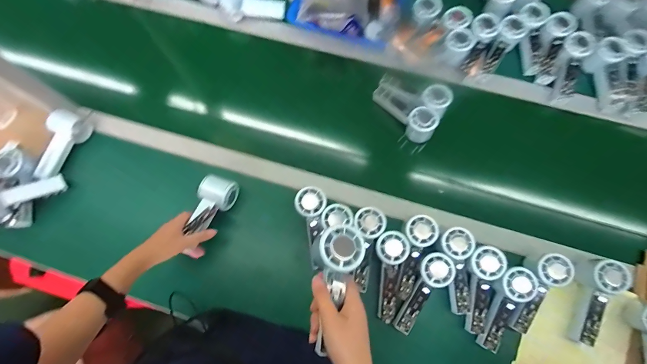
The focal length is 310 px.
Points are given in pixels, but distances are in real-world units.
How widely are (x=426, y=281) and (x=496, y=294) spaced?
0.430 ft

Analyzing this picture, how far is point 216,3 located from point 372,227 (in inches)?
25.61

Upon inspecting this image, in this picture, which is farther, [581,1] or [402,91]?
[581,1]

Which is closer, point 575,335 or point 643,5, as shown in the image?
point 575,335

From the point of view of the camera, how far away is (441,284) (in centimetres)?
53.6

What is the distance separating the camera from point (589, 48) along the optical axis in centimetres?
66.6

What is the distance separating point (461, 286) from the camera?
55.0cm

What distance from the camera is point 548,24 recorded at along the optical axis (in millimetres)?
679

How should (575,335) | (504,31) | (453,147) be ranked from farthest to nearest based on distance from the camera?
(453,147) > (504,31) > (575,335)

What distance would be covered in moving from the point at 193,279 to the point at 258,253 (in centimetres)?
14.9

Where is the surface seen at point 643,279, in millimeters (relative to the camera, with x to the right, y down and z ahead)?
(589, 181, 578)

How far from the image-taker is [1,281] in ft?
3.511

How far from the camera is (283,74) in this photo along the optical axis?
110.7cm

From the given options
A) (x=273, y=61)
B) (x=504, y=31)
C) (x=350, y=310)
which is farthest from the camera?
(x=273, y=61)

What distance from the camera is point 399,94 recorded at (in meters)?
0.667

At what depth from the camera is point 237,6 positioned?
0.738 m

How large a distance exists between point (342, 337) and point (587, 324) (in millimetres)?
460

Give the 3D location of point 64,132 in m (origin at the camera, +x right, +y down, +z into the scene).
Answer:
(-0.524, -0.100, 0.632)

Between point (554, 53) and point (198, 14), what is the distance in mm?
820

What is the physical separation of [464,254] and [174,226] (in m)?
0.513

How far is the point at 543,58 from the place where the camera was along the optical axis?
678 millimetres

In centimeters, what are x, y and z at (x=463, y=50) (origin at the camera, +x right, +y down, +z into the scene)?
(29.4, -27.6, 66.8)

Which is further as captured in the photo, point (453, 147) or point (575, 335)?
point (453, 147)
